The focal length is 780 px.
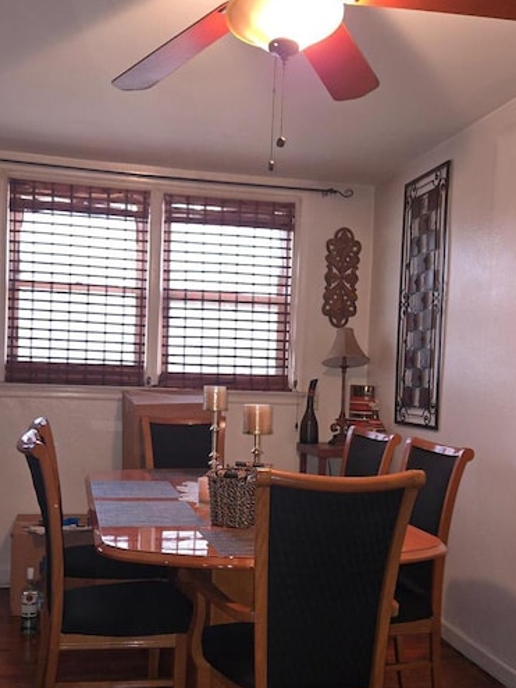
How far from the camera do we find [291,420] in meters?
4.77

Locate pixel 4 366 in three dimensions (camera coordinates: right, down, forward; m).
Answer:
(-1.44, 0.13, 4.44)

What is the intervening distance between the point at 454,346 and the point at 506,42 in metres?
1.39

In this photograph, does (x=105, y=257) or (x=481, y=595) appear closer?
(x=481, y=595)

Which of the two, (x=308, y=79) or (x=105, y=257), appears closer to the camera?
(x=308, y=79)

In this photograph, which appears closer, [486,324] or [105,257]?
[486,324]

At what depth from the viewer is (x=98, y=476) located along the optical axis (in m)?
3.30

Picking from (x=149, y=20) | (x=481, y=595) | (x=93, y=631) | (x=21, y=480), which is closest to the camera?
(x=93, y=631)

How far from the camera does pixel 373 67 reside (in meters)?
3.13

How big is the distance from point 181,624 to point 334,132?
255cm

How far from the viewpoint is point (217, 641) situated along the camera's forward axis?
2.10m

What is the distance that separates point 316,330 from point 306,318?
0.09 m

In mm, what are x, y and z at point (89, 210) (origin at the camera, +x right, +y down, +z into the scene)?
(-967, -754, 4583)

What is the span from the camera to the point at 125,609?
2.36 metres

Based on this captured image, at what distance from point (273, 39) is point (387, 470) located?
66.5 inches

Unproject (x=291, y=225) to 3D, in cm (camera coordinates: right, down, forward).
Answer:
(20, -71, 486)

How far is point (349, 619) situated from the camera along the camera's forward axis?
6.08 ft

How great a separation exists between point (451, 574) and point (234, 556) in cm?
208

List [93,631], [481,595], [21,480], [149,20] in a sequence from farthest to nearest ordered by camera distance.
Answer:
[21,480] > [481,595] > [149,20] > [93,631]

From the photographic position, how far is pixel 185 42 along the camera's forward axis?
228 cm

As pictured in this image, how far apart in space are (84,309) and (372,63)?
2.21 m

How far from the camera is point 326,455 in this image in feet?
14.1

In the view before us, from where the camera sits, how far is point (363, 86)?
2519 mm
